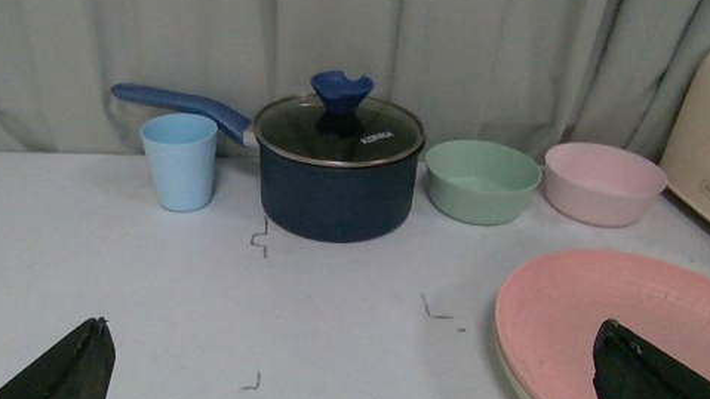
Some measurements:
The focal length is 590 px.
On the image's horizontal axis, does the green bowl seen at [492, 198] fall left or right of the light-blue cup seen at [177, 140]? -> right
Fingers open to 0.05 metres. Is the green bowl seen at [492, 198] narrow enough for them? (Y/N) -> N
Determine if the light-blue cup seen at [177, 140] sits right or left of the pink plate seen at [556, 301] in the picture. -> left
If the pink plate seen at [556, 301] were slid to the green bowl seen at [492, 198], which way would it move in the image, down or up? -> up
